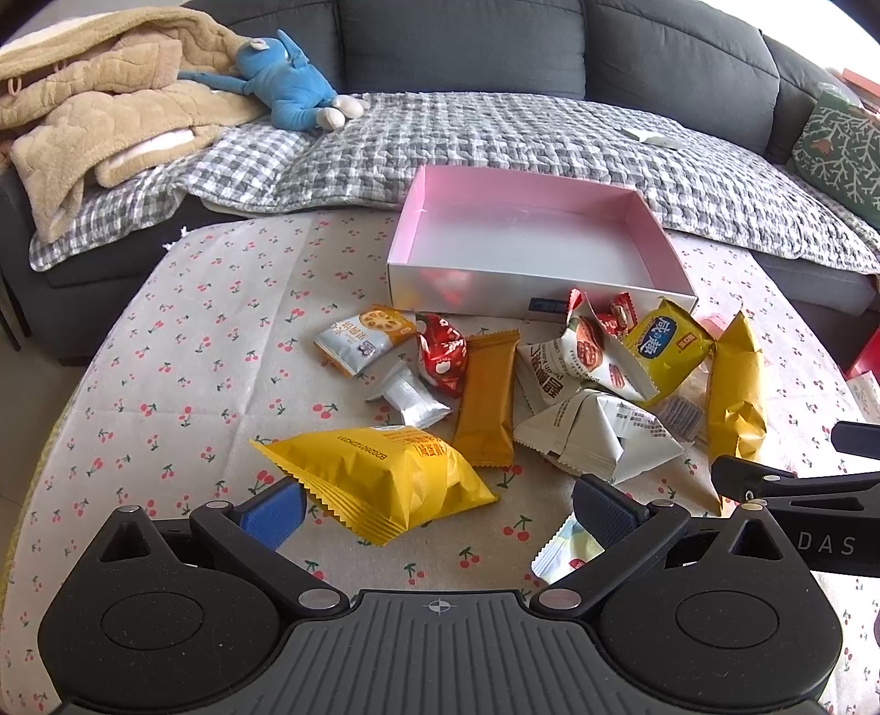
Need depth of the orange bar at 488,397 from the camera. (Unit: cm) Depth: 25.6 cm.
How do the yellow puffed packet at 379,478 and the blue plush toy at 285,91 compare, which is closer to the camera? Looks like the yellow puffed packet.
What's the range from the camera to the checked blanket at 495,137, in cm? Close to 46.9 cm.
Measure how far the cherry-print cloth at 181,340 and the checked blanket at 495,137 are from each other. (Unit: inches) Around 17.4 in.
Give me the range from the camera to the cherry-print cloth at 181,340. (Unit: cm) The camera is 31.1 cm from the cherry-print cloth at 181,340.
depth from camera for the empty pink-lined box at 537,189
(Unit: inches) Approximately 16.3 in.
